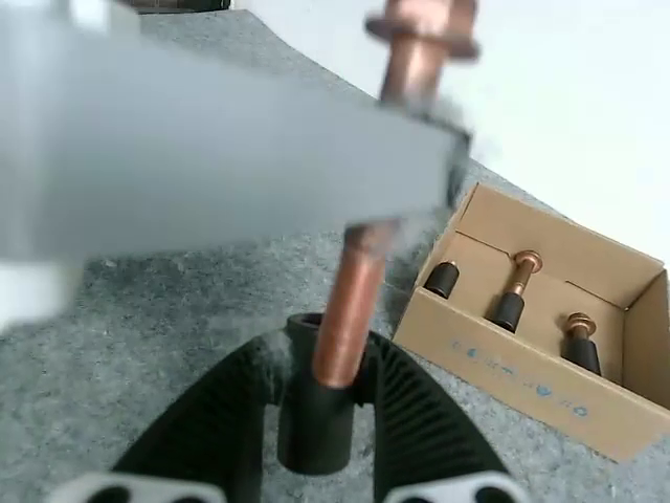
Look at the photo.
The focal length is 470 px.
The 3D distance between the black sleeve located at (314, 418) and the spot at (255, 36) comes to 631 millimeters.
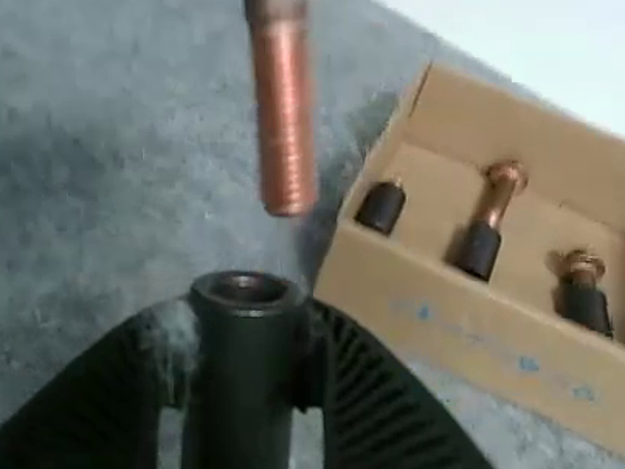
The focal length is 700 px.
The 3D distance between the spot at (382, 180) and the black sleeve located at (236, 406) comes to 276 millimeters.
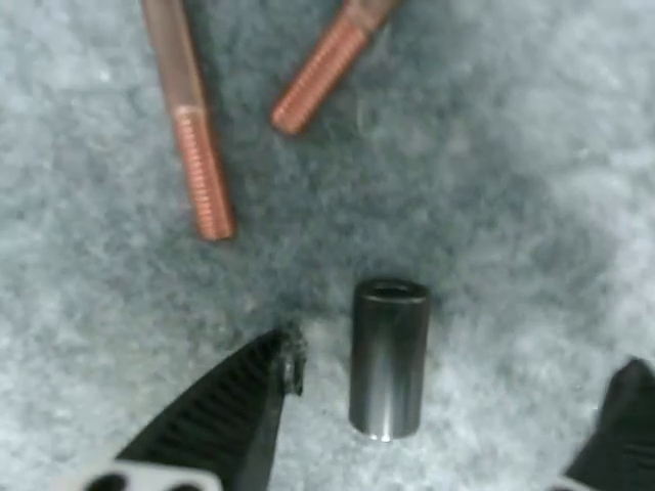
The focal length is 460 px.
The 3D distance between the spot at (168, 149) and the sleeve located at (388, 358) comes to 69 millimeters.
